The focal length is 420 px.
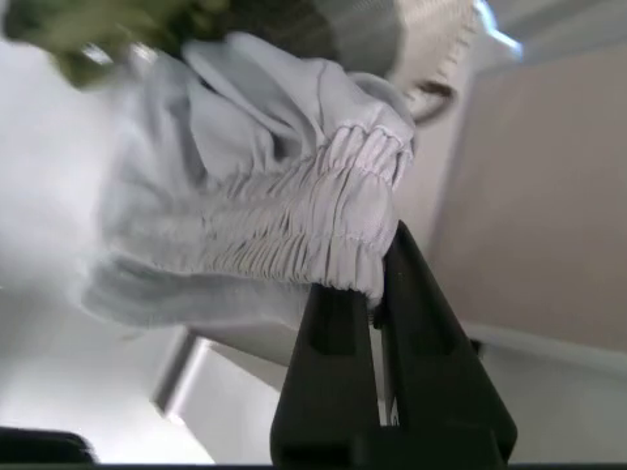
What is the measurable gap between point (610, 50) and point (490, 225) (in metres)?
0.523

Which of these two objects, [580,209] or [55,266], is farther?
[580,209]

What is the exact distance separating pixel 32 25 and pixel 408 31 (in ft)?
1.759

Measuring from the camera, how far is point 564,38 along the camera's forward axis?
124.5cm

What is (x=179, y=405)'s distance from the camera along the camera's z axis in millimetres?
716

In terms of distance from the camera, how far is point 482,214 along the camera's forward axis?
1.107 m

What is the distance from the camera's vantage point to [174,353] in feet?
2.663

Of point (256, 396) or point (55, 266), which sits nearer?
point (256, 396)

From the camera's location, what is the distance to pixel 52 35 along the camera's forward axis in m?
0.381

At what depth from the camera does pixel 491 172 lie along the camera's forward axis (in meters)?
1.134

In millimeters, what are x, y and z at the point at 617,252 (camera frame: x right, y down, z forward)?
(625, 36, 838)

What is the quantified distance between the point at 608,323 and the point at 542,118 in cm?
55.6

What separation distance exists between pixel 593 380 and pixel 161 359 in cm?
89.3

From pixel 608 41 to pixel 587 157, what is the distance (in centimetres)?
33.8

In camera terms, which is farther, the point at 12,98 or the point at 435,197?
the point at 435,197

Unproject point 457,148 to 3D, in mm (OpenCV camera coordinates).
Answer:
(434, -262, 1253)

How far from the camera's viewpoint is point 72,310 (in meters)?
0.727

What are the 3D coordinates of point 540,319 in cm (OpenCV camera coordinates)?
(49.5, 18.4, 90.0)

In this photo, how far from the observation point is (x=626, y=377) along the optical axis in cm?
80.3

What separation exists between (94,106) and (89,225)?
0.209m

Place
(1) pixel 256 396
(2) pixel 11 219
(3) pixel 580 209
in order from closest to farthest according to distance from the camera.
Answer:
(1) pixel 256 396
(2) pixel 11 219
(3) pixel 580 209

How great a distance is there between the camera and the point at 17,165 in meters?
0.687

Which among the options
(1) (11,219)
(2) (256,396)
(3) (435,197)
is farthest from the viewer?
(3) (435,197)
